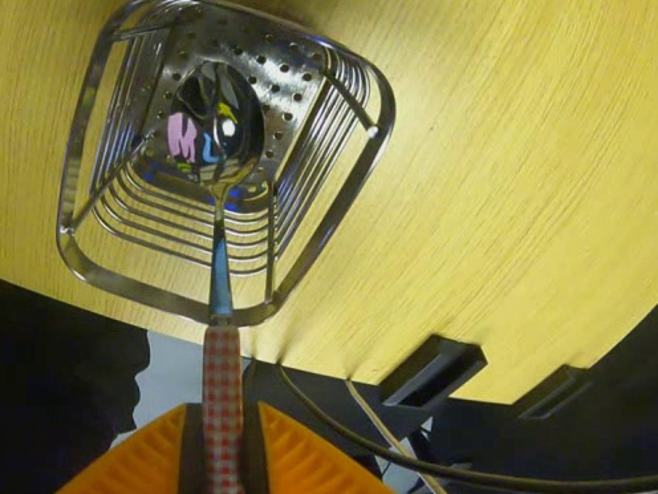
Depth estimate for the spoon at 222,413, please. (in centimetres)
12 cm

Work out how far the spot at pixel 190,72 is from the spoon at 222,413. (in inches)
6 in

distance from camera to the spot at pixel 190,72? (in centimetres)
17 cm

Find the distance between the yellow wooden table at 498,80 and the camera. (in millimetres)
189 mm

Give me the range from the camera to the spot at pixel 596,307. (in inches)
12 in

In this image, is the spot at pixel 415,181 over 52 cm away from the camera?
No

